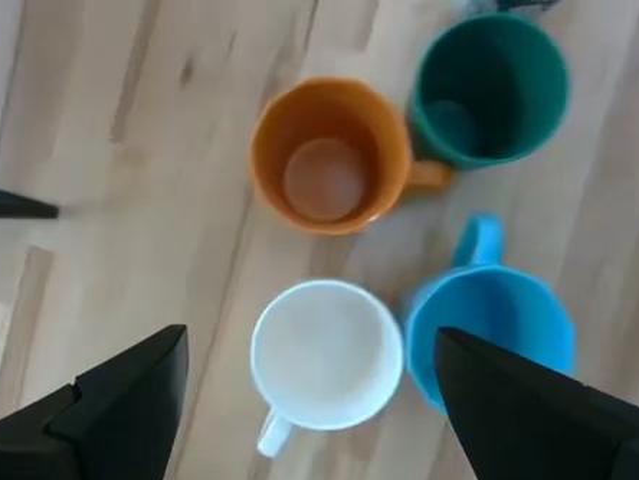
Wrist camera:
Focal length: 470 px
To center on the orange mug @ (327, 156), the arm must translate right.
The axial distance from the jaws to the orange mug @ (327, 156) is 25 cm.
